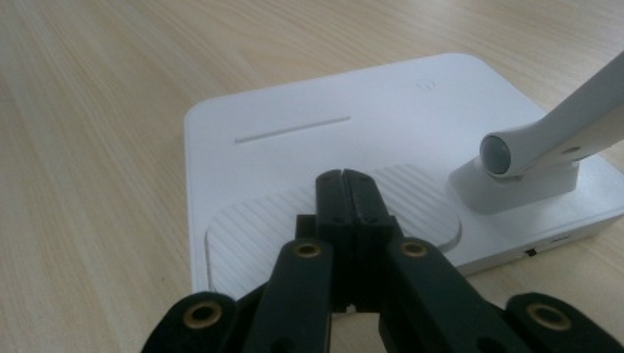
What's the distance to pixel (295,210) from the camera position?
roughly 4.7 in
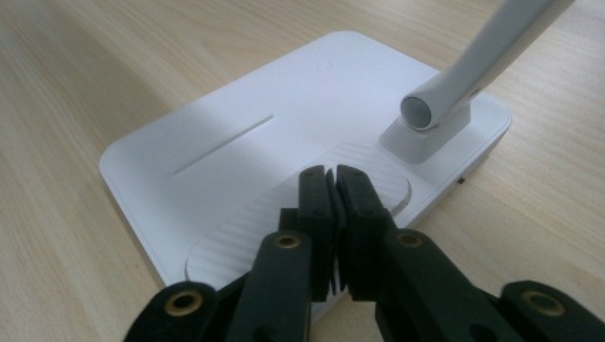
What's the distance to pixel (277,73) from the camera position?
roughly 7.0 in
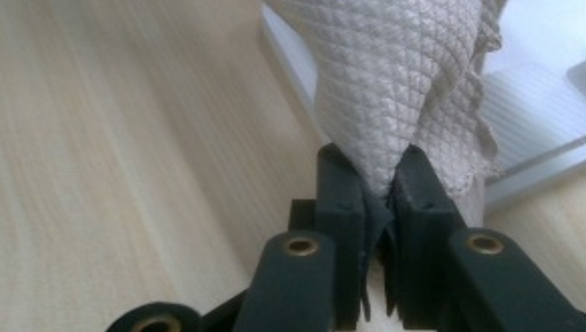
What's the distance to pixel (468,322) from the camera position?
roughly 2.4 in
